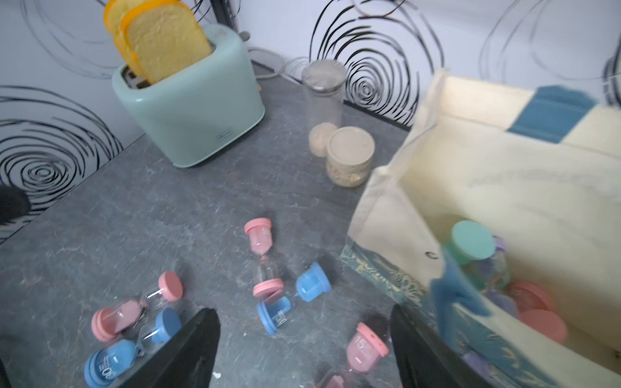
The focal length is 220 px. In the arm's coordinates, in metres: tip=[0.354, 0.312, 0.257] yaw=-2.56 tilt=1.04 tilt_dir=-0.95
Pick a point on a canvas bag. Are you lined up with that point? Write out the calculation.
Canvas bag: pixel (540, 190)
Where the gripper would land if lowered vertically: (317, 335)
Error right in the picture ~ 0.230 m
Error up in the picture ~ 0.115 m
Picture right, in the arm's axes = (cos(yaw), sin(yaw)) = (cos(-2.56), sin(-2.56)) = (-0.836, -0.549)
Picture up, in the arm's axes = (-sin(yaw), cos(yaw)) = (0.549, -0.836)
Move = error right * picture right + error up * picture up = 0.230 * (-0.836, -0.549) + 0.115 * (0.549, -0.836) = (-0.129, -0.222) m
New position = tip + move = (0.354, 0.312) + (-0.129, -0.222) = (0.225, 0.090) m
Length of the move = sqrt((-0.129)**2 + (-0.222)**2) = 0.257 m
Lined up (within 0.02 m)? 0.257 >= 0.02, so no
